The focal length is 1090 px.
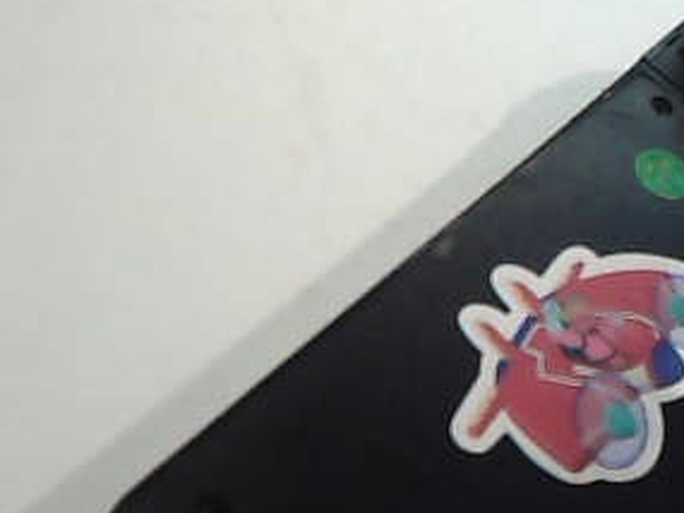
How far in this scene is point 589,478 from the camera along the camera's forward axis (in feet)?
0.464

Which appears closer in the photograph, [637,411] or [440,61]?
[637,411]

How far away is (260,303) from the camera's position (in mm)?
170

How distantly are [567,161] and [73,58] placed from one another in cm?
8.0

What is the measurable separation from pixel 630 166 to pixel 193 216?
7.0cm

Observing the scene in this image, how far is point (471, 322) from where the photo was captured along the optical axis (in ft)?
0.494

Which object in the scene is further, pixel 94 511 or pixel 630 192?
pixel 630 192

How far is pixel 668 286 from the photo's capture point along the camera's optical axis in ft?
0.531

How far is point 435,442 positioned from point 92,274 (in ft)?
0.191

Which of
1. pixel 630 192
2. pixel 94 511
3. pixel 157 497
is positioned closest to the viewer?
pixel 157 497

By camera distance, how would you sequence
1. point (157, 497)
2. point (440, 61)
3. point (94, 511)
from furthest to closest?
point (440, 61)
point (94, 511)
point (157, 497)

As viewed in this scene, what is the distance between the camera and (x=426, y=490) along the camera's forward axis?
0.443ft

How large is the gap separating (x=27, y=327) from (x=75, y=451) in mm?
19

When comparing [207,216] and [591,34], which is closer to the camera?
[207,216]

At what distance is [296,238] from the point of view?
0.582 feet

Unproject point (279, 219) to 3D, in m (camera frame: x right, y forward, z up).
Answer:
(-0.010, 0.178, 0.006)

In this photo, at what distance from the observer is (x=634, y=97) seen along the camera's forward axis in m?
0.182

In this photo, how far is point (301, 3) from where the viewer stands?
0.200 m

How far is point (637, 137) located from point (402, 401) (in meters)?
0.066

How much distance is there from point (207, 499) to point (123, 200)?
5.9 cm

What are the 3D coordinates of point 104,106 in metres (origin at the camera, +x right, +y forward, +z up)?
(-0.037, 0.177, 0.023)

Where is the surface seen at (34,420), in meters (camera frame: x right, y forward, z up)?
(-0.041, 0.151, -0.022)

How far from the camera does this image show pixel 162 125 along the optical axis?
0.585ft
